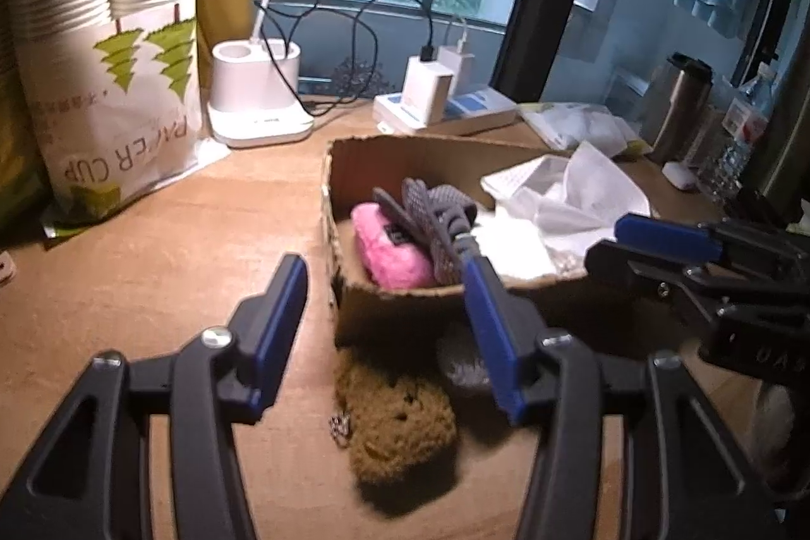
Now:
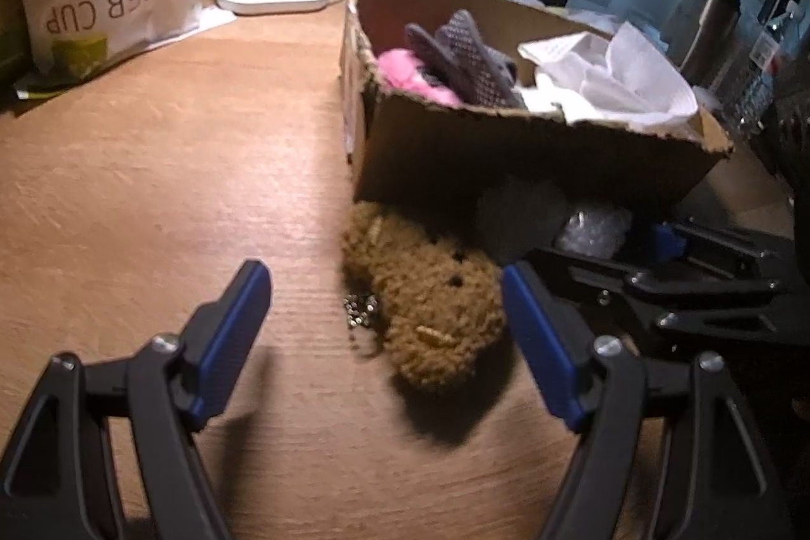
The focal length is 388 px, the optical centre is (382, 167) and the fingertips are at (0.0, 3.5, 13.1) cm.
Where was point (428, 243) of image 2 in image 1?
[387, 386]
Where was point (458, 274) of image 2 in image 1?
[404, 412]
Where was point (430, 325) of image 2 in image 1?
[374, 443]
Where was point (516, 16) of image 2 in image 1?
[478, 152]
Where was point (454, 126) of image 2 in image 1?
[405, 304]
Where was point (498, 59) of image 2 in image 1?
[455, 207]
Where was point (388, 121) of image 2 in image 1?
[352, 303]
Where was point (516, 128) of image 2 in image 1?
[456, 300]
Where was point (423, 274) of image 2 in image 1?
[377, 409]
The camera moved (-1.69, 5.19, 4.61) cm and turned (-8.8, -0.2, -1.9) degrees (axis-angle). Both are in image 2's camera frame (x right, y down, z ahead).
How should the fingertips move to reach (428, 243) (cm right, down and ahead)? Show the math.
Match in image 1: (387, 386)
Lens distortion: too large to triangulate
Depth ≈ 13.7 cm
Right of the camera = (x - centre x) · depth / focal length = (428 - 382) · 13.7 / 388 = 1.6 cm
Down from the camera = (y - centre y) · depth / focal length = (243 - 167) · 13.7 / 388 = 2.7 cm
From the fingertips = (right, down, depth) - fingertips = (1.6, 2.7, 13.7) - (0.0, 3.5, 13.1) = (1.6, -0.8, 0.6) cm
Is that point where the fingertips would close? maybe
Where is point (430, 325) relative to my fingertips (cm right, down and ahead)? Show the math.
Match in image 1: (374, 443)
Lens distortion: too large to triangulate
Depth ≈ 11.6 cm
Right of the camera ≈ 1.5 cm
Down from the camera ≈ 5.0 cm
From the fingertips = (right, down, depth) - fingertips = (1.5, 5.0, 11.6) - (0.0, 3.5, 13.1) = (1.5, 1.5, -1.5) cm
Is that point where the fingertips would close? maybe
